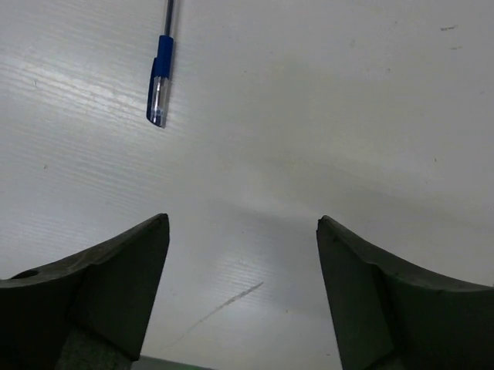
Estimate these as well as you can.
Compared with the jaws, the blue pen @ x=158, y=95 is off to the left.
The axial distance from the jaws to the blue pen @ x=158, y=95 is 0.11 m.
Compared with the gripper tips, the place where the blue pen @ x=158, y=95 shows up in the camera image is higher.
